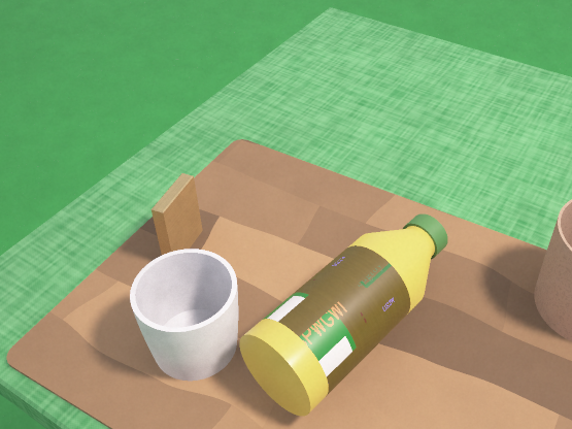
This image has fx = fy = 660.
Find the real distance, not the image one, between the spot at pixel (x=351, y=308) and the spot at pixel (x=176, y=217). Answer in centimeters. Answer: 15.0cm.
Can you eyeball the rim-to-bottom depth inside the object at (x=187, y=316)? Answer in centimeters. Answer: 5.2cm.
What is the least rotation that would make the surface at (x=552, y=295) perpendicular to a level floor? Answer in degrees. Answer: 1°.
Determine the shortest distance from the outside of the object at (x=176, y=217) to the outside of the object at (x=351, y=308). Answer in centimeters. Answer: 10.1cm.
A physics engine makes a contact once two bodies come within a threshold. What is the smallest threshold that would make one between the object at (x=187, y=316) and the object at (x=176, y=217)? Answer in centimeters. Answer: 3.8cm.
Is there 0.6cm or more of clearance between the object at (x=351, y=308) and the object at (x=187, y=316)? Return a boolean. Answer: True
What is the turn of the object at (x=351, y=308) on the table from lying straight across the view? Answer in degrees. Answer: 46°.
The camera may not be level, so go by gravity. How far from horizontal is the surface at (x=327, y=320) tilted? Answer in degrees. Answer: 20°.
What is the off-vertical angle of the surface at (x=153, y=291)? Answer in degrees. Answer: 4°.
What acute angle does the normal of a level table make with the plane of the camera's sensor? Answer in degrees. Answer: 44°.
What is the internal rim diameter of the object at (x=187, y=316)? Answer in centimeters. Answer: 5.7cm.
